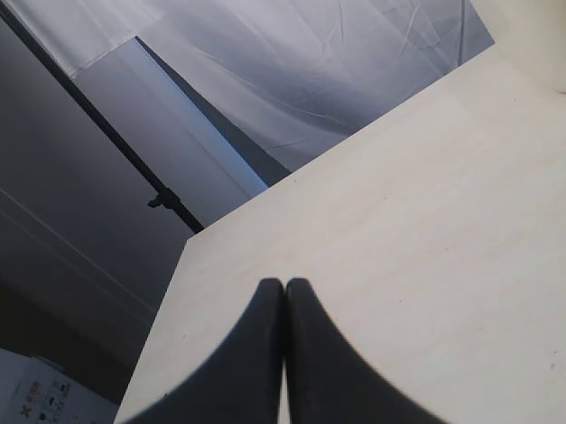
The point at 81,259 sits 1.33 metres from the camera.
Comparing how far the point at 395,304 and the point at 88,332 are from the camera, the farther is the point at 88,332.
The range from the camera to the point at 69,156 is 1.11 metres.
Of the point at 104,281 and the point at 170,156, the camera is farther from the point at 104,281.
